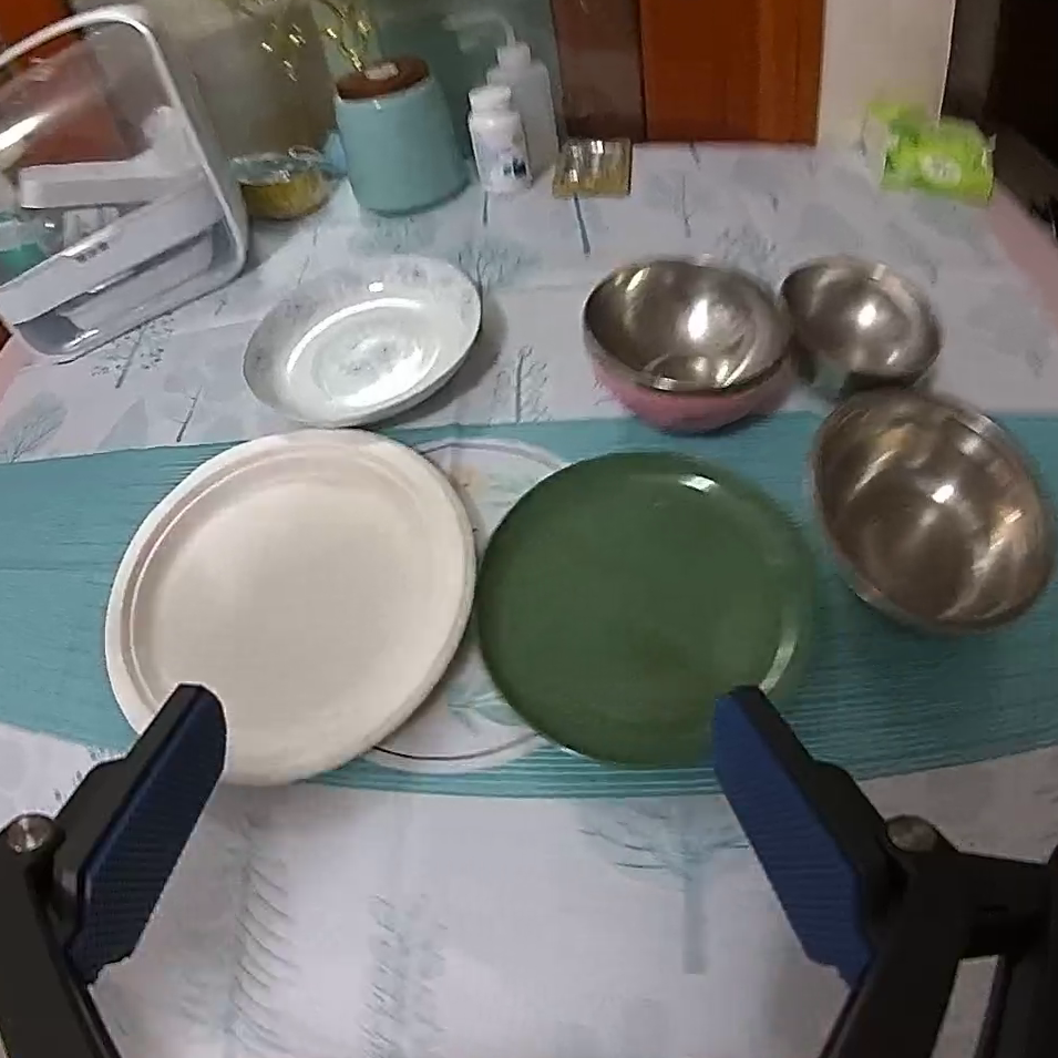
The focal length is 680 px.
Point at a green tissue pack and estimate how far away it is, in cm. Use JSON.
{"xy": [937, 147], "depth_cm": 48.7}
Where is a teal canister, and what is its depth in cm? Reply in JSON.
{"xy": [400, 131], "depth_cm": 53.3}
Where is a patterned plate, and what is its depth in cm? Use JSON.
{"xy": [367, 341], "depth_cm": 48.7}
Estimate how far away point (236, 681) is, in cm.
35.0
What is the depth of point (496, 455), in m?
0.411
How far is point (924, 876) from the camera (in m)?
0.064
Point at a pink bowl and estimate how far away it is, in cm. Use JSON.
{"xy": [688, 336], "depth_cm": 39.0}
